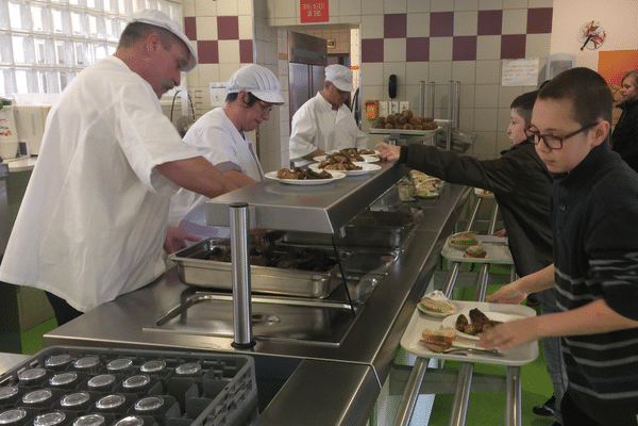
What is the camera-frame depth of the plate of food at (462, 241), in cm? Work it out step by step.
Opposite edges: (449, 243), (476, 238)
Real span across the line of sight: about 12.9 cm
Span in pixels = sqrt((476 - 449)^2 + (243 - 238)^2) = 27 px
Focal length: about 590 px
Distance = focal length * real span / span in pixels = 590 * 12.9 / 27 = 281.9 cm
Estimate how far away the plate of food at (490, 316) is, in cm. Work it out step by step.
Opposite edges: (441, 325), (526, 316)
Real span across the line of sight: about 25.9 cm
Span in pixels = sqrt((526 - 441)^2 + (325 - 316)^2) = 85 px
Distance = focal length * real span / span in pixels = 590 * 25.9 / 85 = 179.8 cm
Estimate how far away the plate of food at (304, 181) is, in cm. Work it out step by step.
Opposite edges: (264, 177), (345, 177)
Real span across the line of sight: about 25.2 cm
Span in pixels = 345 - 264 = 81 px
Distance = focal length * real span / span in pixels = 590 * 25.2 / 81 = 183.6 cm
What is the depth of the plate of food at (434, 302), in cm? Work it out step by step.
Opposite edges: (417, 307), (456, 307)
Real span across the line of sight: about 12.5 cm
Span in pixels = 456 - 417 = 39 px
Distance = focal length * real span / span in pixels = 590 * 12.5 / 39 = 189.1 cm
